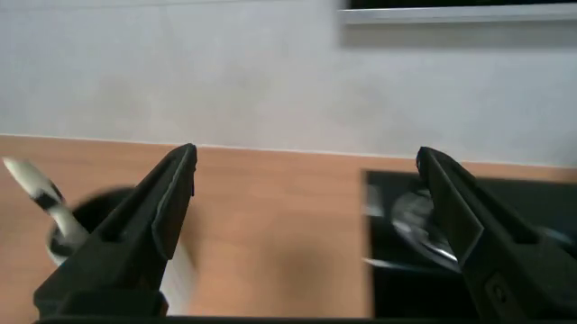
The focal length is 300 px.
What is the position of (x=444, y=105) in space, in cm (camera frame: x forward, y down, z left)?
(71.3, -13.7, -38.7)

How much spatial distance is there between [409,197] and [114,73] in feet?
2.759

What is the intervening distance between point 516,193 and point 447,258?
0.980 feet

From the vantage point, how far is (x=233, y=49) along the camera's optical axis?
0.714 metres

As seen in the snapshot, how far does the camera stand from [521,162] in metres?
0.775

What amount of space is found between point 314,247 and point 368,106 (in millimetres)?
381

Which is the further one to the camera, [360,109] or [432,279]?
[360,109]

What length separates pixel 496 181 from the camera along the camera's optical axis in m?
0.726

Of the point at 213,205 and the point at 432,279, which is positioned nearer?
the point at 432,279

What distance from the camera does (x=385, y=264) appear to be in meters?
0.551

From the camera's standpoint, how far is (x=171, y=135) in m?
0.916

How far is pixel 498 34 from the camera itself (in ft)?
1.976

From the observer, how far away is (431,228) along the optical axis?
595 millimetres

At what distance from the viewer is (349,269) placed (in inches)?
21.51

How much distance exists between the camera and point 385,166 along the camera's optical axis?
0.793 m

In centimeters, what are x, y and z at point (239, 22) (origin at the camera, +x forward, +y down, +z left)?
(67.3, -31.9, 10.7)

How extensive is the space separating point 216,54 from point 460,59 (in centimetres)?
56.4

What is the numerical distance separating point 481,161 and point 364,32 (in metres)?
0.481

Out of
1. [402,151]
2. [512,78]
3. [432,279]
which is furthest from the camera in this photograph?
[402,151]

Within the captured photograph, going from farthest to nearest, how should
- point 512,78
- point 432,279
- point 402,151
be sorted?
point 402,151
point 512,78
point 432,279

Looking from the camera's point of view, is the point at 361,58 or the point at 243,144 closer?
the point at 361,58

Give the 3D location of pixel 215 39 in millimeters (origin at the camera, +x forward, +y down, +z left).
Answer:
(706, -295, 169)

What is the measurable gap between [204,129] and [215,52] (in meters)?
0.240
